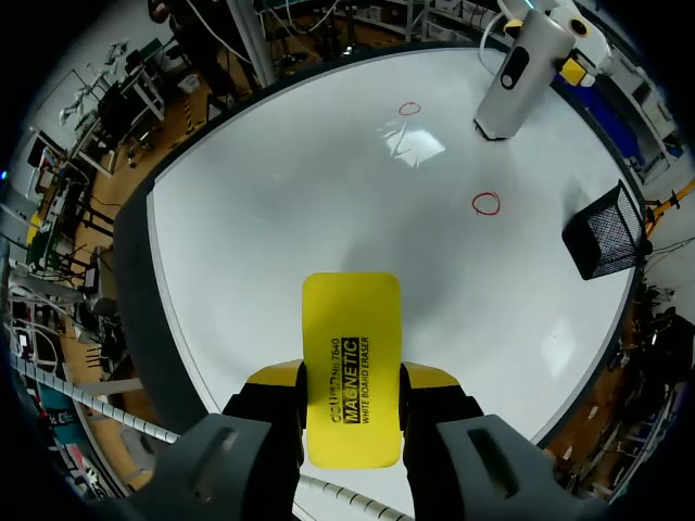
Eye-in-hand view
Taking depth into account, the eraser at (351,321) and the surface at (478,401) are 16.2 cm apart.
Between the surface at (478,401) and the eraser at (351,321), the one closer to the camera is the eraser at (351,321).
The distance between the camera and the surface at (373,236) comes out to 20.1 cm.
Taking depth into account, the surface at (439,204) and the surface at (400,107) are 15.0 cm apart.
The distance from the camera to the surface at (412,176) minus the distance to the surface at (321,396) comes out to 12.3 cm.
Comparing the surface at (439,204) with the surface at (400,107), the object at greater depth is the surface at (400,107).
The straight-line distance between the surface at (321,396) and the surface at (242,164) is 25.9 cm.
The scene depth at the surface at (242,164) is 23.3 cm.
